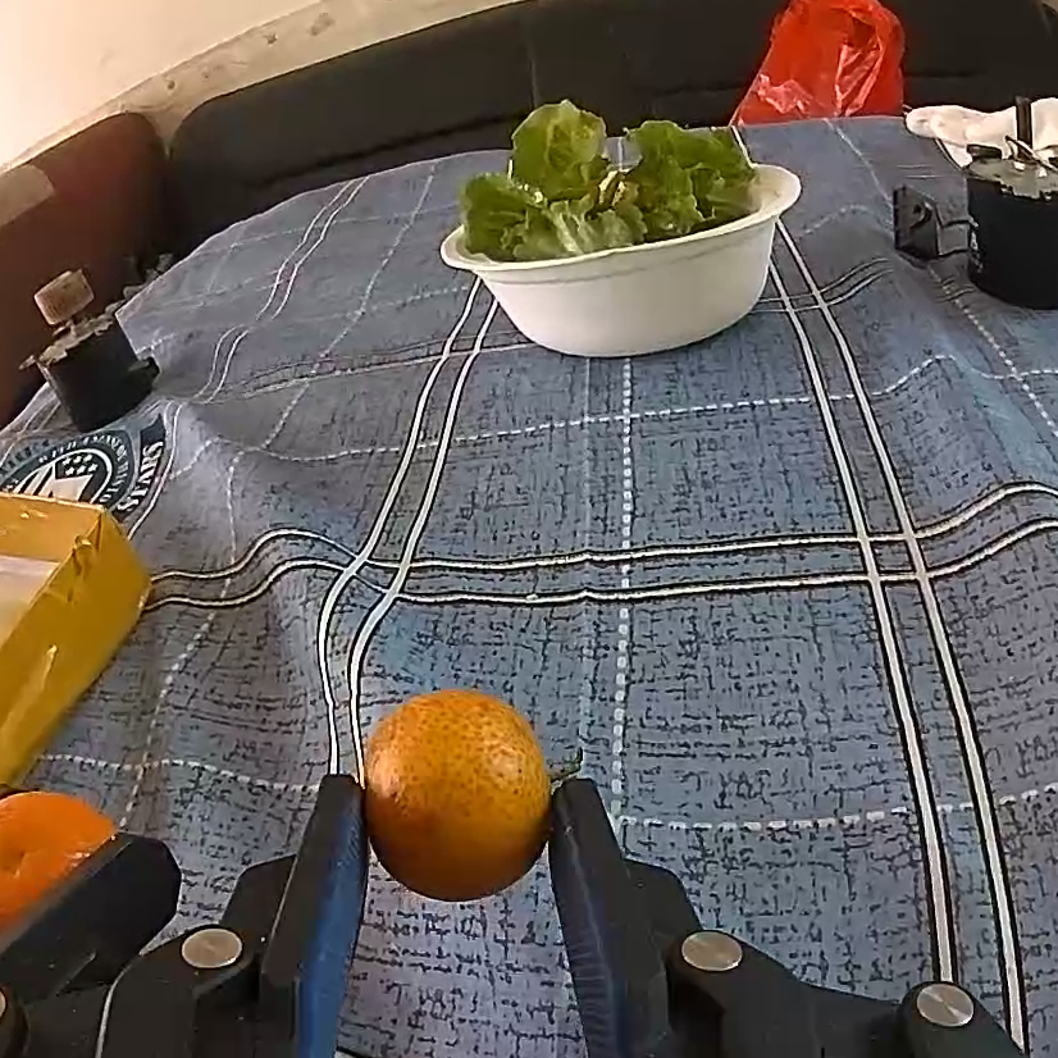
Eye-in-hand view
Prompt: Horizontally in the photo, is the path from the orange seen at (457, 788) to the blue checked cloth seen at (920, 620) to the right or to the left?
Options: left | right
Response: right

Prompt: Relative to where the orange seen at (457, 788) is, is the blue checked cloth seen at (920, 620) farther from the lens or closer to it?
Options: closer | farther
Response: farther

Prompt: Does the orange seen at (457, 788) stay within the width that fits between gripper fingers opened to 6.9 cm?
Options: Yes | No
Response: Yes

Prompt: To land on the blue checked cloth seen at (920, 620), should the orange seen at (457, 788) move up or down on screen?
Options: up | down
Response: up

